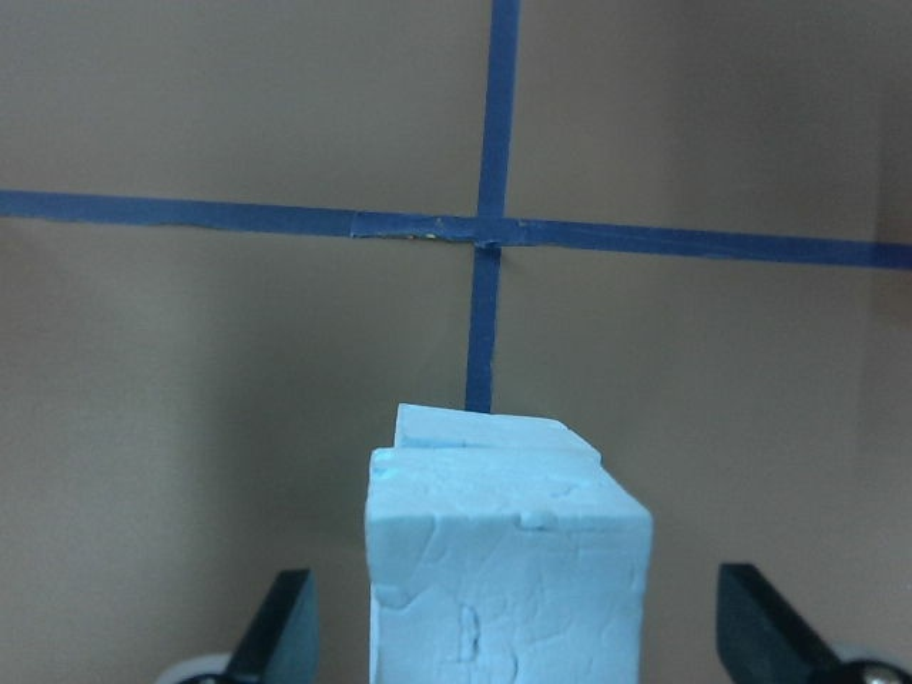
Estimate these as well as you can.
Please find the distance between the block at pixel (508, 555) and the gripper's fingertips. 0.5 inches.
